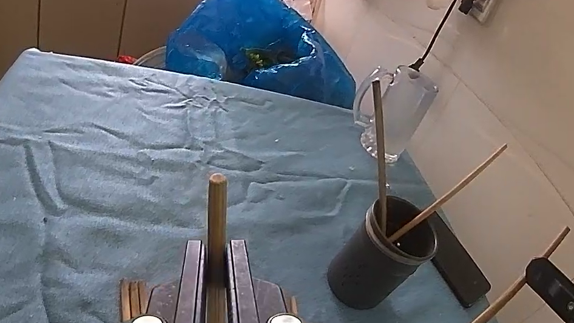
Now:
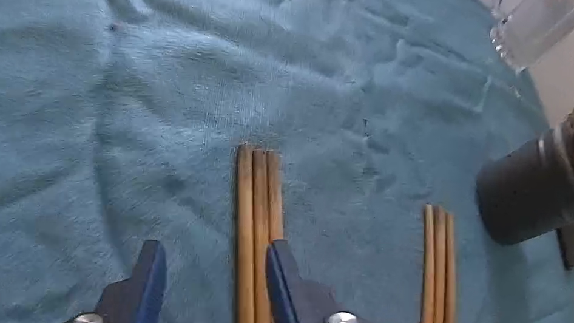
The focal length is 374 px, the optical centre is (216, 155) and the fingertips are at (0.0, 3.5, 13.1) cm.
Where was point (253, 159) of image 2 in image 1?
[130, 286]
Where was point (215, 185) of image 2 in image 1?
[108, 302]
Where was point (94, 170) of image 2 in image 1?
[42, 300]
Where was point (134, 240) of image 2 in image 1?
out of view
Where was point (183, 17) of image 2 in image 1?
[86, 207]
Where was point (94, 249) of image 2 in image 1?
out of view
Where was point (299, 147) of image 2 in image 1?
[163, 275]
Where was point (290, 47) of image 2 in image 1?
[157, 213]
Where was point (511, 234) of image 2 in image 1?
[369, 299]
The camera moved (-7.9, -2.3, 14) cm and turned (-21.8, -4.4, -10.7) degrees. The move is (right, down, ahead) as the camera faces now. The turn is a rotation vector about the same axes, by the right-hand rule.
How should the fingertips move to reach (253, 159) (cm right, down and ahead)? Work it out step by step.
Match in image 1: (130, 286)
Lens distortion: too large to triangulate
Estimated depth ≈ 19.2 cm
Right of the camera = (x − centre x) × depth ÷ focal length = (253 − 216) × 19.2 ÷ 374 = 1.9 cm
Down from the camera = (y − centre y) × depth ÷ focal length = (159 − 155) × 19.2 ÷ 374 = 0.2 cm
From the fingertips = (right, down, depth) − fingertips = (1.9, 0.2, 19.2) − (0.0, 3.5, 13.1) = (1.9, -3.3, 6.1) cm
Between the fingers? no
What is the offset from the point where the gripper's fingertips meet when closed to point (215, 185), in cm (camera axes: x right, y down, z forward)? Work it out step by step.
Match in image 1: (108, 302)
Lens distortion: too large to triangulate
Estimated depth ≈ 18.2 cm
Right of the camera = (x − centre x) × depth ÷ focal length = (215 − 216) × 18.2 ÷ 374 = 0.0 cm
Down from the camera = (y − centre y) × depth ÷ focal length = (185 − 155) × 18.2 ÷ 374 = 1.5 cm
From the fingertips = (right, down, depth) − fingertips = (0.0, 1.5, 18.2) − (0.0, 3.5, 13.1) = (0.0, -2.0, 5.1) cm
Between the fingers? no
